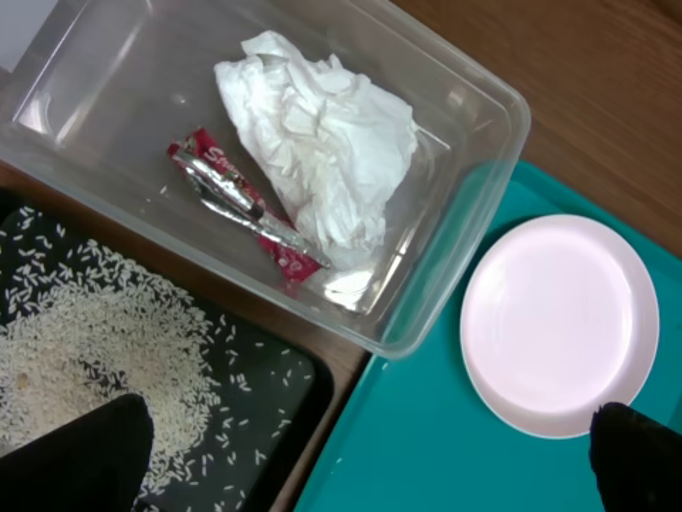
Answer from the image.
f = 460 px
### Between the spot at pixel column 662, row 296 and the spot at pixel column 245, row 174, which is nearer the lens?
That's the spot at pixel column 245, row 174.

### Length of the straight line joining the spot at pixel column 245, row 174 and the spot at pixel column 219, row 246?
About 5.7 cm apart.

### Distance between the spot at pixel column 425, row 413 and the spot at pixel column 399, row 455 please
roughly 4.0 cm

